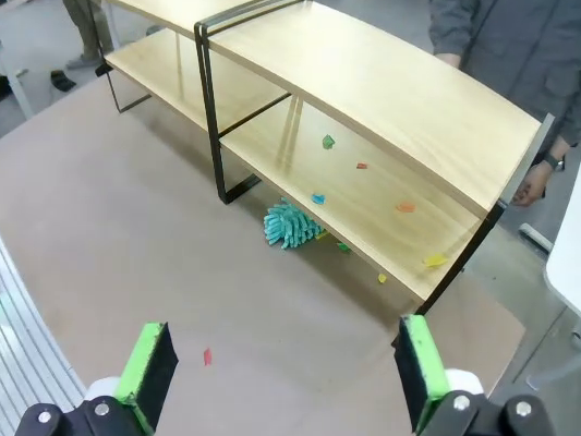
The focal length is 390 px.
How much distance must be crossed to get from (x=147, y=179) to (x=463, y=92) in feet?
2.00

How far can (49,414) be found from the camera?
0.257ft

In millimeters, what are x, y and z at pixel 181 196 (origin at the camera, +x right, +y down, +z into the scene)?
(-212, -42, 745)

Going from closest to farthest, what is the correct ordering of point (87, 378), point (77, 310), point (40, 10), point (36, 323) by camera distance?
1. point (87, 378)
2. point (77, 310)
3. point (36, 323)
4. point (40, 10)

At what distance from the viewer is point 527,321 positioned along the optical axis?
153.1 centimetres

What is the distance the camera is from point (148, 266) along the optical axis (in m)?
0.65

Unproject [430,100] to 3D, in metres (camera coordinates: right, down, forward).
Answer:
(0.156, -0.130, 0.406)

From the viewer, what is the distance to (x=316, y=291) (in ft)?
2.10

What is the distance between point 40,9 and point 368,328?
4683 millimetres

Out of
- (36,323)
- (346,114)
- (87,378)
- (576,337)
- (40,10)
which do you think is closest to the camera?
(346,114)

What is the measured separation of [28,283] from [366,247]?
0.60m

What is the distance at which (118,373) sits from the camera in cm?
53.6

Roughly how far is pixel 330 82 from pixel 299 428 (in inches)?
18.10

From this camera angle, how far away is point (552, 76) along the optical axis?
0.63 m

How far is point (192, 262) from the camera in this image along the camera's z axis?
0.66 meters

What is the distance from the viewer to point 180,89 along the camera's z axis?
0.69m

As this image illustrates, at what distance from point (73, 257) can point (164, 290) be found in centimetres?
19.8

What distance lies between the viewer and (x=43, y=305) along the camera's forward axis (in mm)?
589

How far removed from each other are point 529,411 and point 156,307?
60.7cm

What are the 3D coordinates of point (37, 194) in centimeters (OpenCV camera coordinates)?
(-55.0, -5.5, 73.4)

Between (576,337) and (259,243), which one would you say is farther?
(576,337)

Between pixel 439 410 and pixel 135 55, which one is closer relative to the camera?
pixel 439 410
